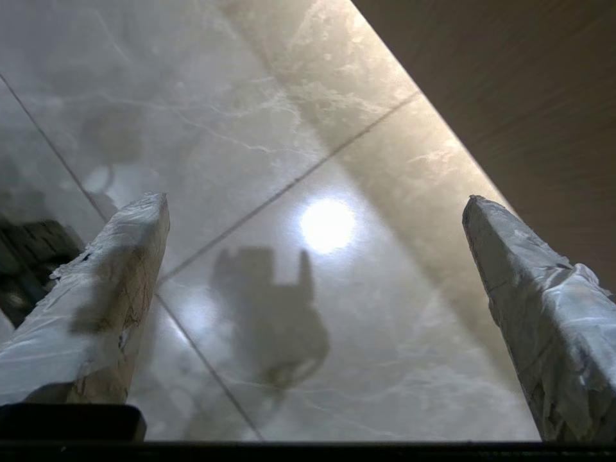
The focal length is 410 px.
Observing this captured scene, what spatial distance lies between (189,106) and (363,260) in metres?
0.34

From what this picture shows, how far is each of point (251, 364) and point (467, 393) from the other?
0.31m

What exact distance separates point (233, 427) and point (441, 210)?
1.427 feet

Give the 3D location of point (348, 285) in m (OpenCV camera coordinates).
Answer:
(0.058, 0.077, 0.599)

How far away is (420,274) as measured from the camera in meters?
0.60

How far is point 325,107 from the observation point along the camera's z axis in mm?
607

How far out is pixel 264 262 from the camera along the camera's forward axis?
59.6cm

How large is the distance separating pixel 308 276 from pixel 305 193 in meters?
0.12

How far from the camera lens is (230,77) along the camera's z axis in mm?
603

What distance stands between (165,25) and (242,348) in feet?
1.60

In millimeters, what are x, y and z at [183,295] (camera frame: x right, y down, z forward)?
(-182, 93, 590)

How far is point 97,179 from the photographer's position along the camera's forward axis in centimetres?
59.2

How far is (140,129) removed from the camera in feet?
1.96

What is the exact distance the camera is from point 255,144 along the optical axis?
602 millimetres

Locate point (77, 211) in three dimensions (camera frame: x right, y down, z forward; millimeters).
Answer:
(-342, -29, 590)

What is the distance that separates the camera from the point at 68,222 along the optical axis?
1.932ft

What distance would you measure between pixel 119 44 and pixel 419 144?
46.8 cm

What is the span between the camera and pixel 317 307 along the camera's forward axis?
0.60m
